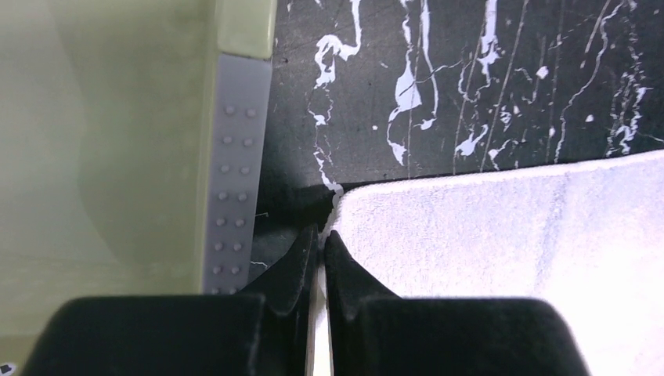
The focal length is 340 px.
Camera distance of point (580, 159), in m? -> 0.208 m
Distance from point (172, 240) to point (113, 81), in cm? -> 7.4 cm
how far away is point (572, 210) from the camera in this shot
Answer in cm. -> 21.7 cm
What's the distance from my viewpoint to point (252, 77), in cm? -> 13.5 cm
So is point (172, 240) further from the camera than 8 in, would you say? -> Nope
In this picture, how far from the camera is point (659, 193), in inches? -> 9.2 in
